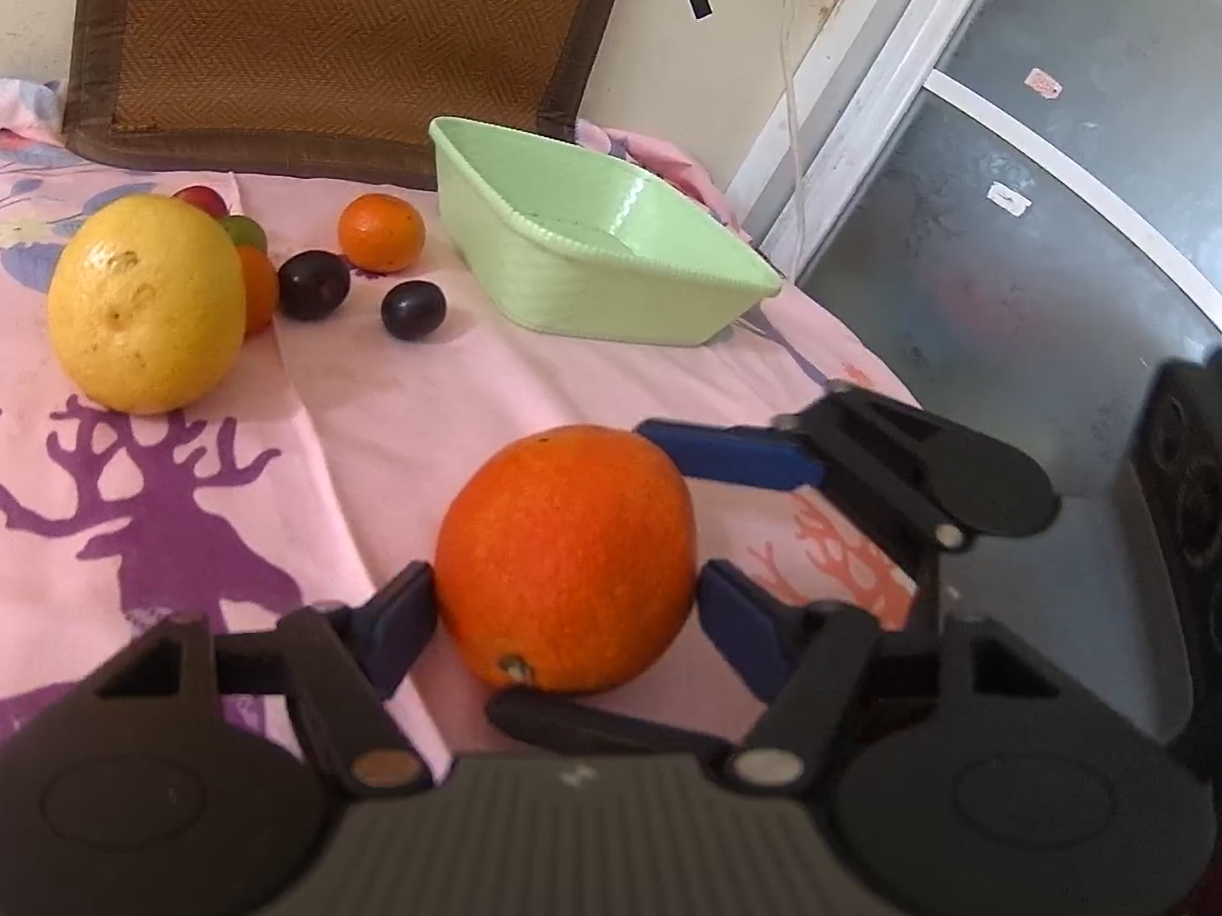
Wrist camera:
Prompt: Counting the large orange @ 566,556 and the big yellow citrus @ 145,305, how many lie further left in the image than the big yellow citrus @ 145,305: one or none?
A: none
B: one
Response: A: none

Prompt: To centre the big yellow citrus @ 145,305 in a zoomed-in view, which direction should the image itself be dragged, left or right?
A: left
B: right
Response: B: right

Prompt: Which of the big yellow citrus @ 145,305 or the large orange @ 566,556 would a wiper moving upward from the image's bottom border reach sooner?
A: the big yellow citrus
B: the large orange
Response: B: the large orange

